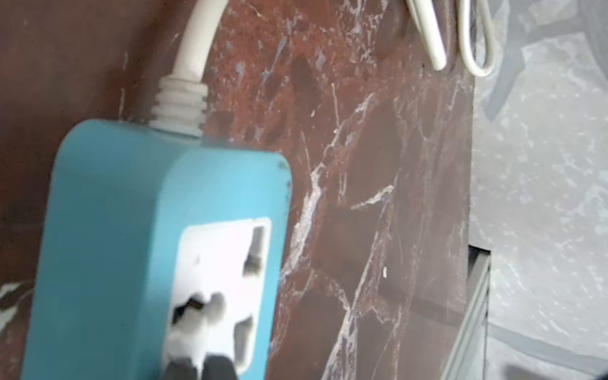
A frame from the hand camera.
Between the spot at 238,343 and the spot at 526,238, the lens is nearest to the spot at 238,343.
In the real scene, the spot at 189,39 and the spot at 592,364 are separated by 64 centimetres, point to point.
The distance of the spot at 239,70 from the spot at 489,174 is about 48 centimetres.
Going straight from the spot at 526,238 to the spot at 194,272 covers 56 centimetres.
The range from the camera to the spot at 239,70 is 15 centimetres.
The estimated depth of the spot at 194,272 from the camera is 10 centimetres.
